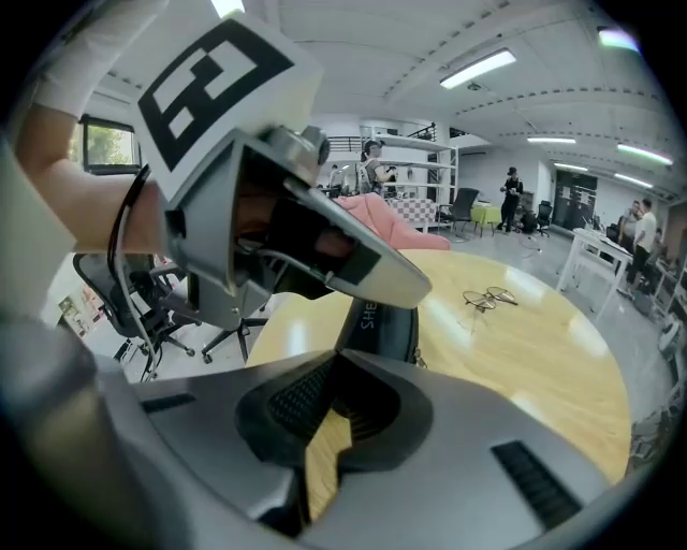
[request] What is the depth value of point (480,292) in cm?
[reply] Somewhere near 24.1 centimetres.
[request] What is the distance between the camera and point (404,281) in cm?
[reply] The camera is 10.6 centimetres from point (404,281).
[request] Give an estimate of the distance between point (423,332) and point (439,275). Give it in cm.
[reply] approx 16.8 centimetres
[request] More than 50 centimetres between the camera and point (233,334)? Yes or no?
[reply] Yes
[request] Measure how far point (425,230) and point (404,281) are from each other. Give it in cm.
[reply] roughly 247.2 centimetres
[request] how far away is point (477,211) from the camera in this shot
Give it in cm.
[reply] Roughly 260.4 centimetres from the viewpoint.
